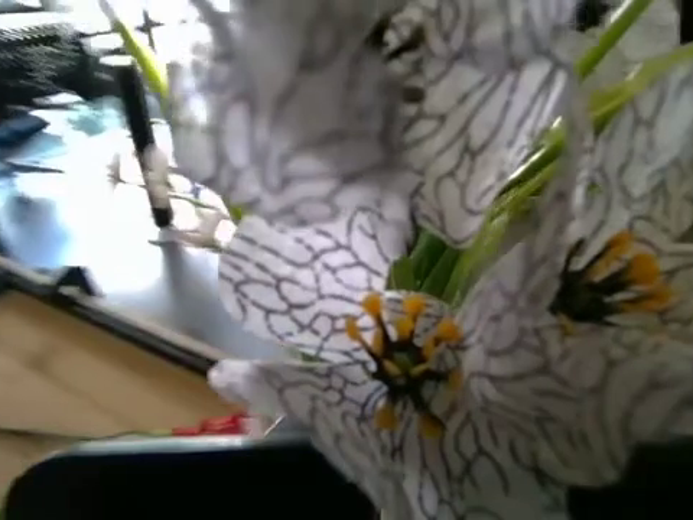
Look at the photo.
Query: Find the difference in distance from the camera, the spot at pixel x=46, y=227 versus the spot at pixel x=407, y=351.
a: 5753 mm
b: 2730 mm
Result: b
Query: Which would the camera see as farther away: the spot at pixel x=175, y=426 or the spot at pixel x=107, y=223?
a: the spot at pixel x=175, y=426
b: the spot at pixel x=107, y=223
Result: b
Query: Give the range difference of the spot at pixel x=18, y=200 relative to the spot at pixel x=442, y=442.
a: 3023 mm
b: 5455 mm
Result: a
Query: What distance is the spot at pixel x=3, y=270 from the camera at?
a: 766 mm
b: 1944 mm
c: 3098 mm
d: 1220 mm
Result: a
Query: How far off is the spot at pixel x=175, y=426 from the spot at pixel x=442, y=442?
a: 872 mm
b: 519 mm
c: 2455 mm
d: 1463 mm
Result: b
